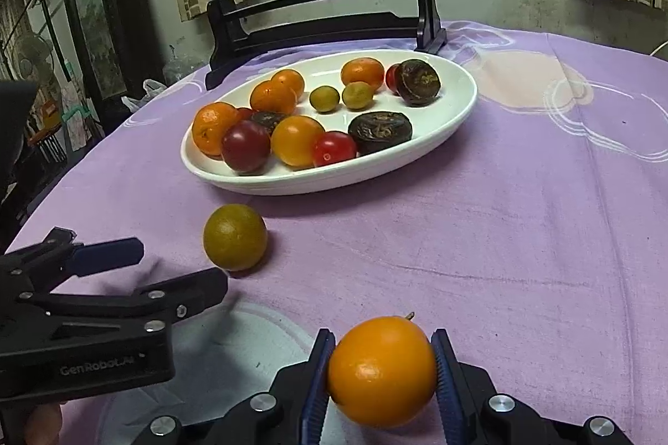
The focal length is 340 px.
Q1. A caption banner slides in from one edge of the photo. From which edge, bottom or top, must it come to cover the wrinkled dark-brown round fruit at 416,78 before the yellow fruit at 235,233?
(A) bottom
(B) top
A1. (B)

Q2. If you convert top-origin pixel y to y-up coordinates using y' = height - y, which has the smaller y', the large orange at 383,368 or the yellow fruit at 235,233?
(A) the yellow fruit
(B) the large orange
A2. (B)

Q3. If a radar at the camera scanned the scene, which of the wrinkled dark-brown round fruit at 416,78 or the yellow fruit at 235,233 would give the longer echo delay?
(A) the yellow fruit
(B) the wrinkled dark-brown round fruit
A3. (B)

Q4. Moving straight at a fixed speed, which of the large orange at 383,368 or the wrinkled dark-brown round fruit at 416,78 would take the camera more seconds to touch?
(A) the wrinkled dark-brown round fruit
(B) the large orange
A4. (A)

